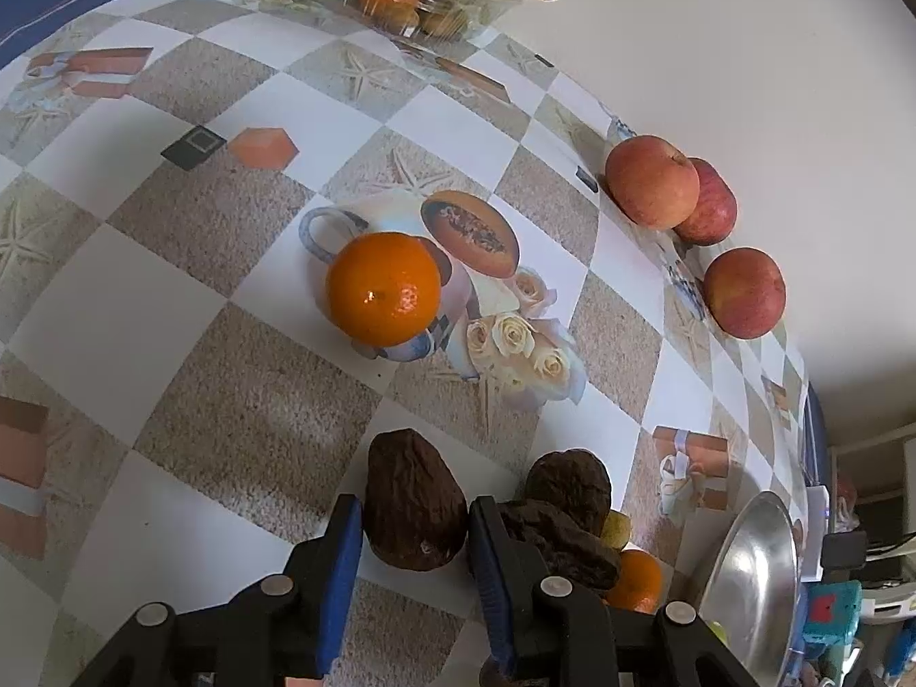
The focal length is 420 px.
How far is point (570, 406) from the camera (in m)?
0.187
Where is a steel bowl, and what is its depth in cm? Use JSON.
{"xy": [746, 588], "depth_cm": 23.1}
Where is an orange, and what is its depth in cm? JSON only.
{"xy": [382, 279], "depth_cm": 12.7}
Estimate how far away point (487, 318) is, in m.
0.178
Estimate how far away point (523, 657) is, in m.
0.063
